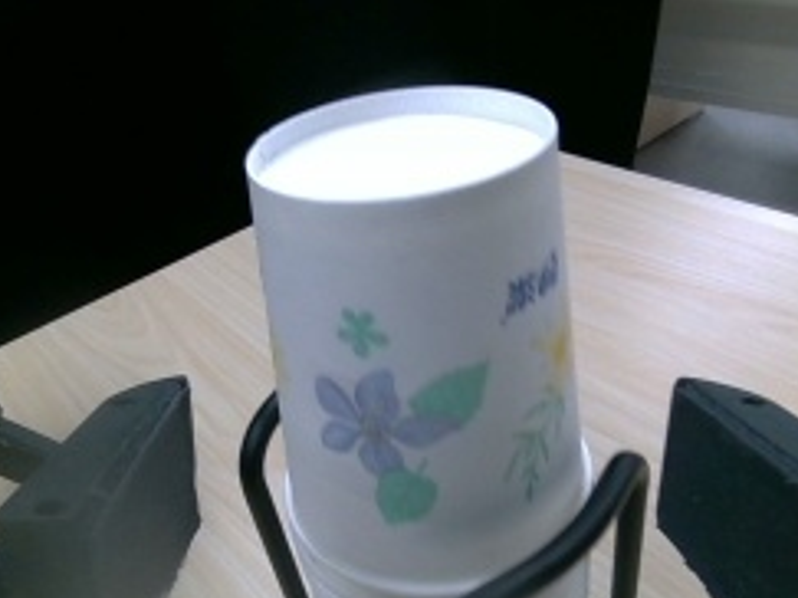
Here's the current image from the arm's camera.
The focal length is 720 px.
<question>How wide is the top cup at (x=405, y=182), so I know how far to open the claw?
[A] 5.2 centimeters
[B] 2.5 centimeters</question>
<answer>A</answer>
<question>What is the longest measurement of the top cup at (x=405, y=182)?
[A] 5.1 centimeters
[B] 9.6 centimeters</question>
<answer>B</answer>
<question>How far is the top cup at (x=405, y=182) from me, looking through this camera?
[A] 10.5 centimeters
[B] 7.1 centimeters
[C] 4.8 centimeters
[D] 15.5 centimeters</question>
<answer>A</answer>
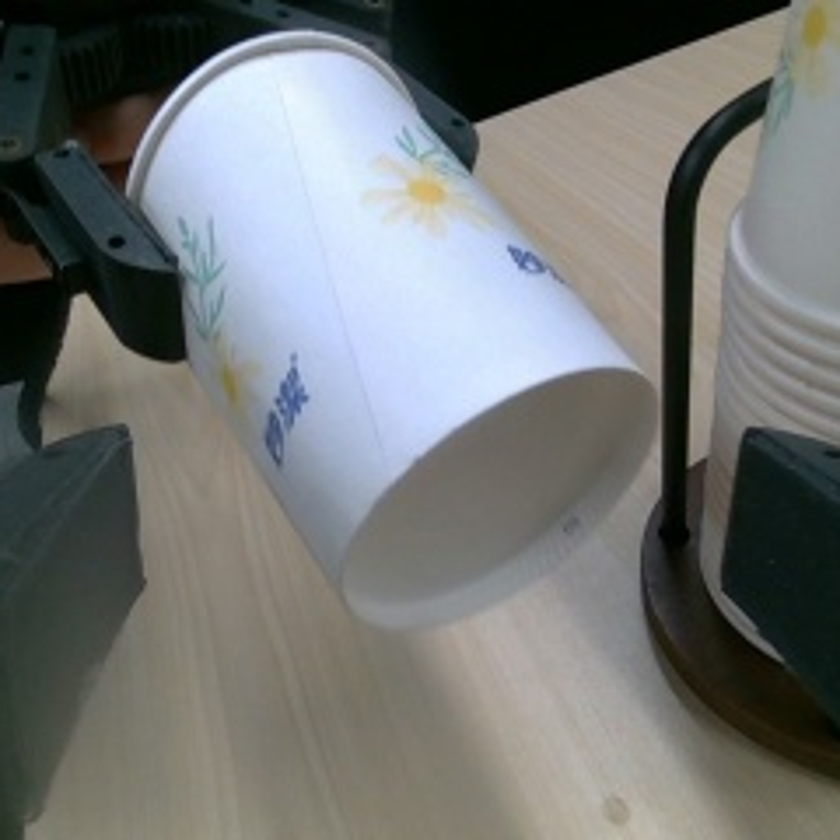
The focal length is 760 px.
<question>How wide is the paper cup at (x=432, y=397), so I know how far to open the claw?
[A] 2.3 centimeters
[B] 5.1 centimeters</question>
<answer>B</answer>
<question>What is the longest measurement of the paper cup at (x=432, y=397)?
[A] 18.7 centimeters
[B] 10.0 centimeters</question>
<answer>B</answer>
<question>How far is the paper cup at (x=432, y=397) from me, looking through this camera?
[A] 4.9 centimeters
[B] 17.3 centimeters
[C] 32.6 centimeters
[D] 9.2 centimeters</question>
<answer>D</answer>
